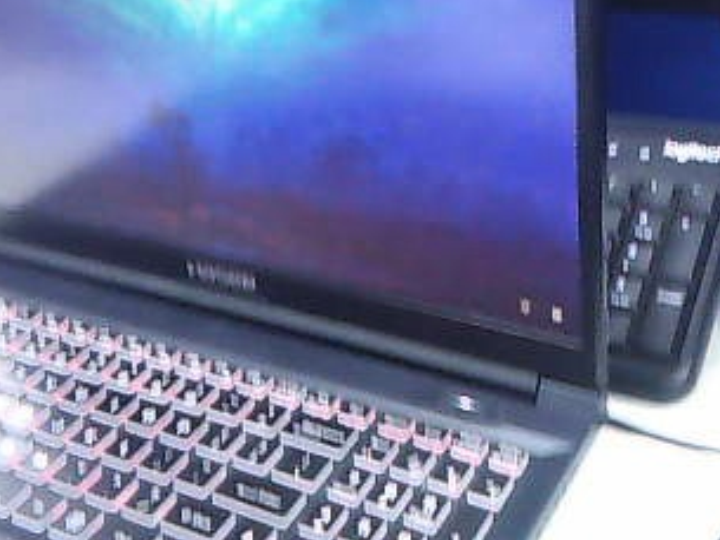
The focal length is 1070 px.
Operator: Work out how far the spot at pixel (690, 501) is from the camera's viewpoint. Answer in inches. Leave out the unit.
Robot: 15.4
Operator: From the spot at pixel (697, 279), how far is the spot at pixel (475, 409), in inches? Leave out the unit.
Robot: 4.6
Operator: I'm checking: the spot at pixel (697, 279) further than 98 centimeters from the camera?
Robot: No
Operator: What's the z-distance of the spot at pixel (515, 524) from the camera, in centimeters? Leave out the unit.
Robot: 37.1
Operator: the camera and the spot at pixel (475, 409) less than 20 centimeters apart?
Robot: No
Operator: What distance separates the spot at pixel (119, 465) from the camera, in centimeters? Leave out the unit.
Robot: 42.0
